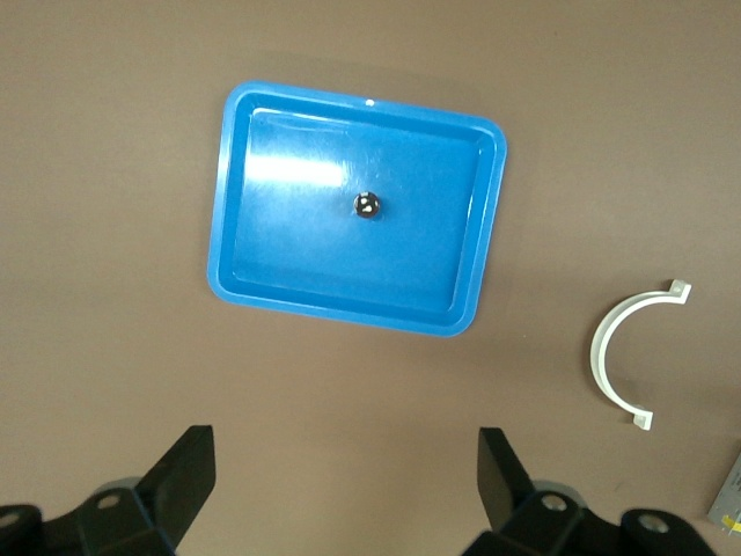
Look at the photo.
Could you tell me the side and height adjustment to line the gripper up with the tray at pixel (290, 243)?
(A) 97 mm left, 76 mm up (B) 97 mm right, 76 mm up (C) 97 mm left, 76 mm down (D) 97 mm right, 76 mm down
(A) 97 mm left, 76 mm up
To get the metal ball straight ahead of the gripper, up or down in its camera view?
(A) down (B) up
(B) up
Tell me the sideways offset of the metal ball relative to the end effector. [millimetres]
2 mm right.
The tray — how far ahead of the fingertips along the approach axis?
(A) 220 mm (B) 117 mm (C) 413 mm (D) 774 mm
(C) 413 mm
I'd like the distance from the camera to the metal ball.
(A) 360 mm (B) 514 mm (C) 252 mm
(B) 514 mm
